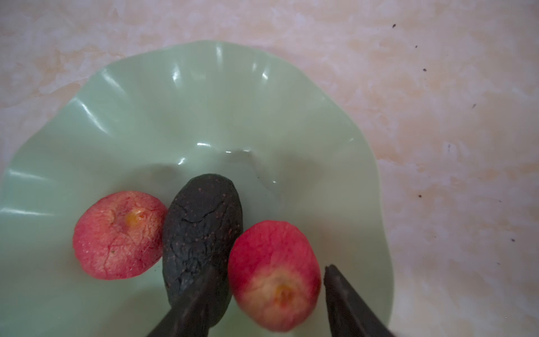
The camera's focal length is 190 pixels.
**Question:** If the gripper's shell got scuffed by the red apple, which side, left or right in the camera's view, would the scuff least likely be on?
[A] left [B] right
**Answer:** B

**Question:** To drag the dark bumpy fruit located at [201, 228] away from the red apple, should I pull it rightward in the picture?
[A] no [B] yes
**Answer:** B

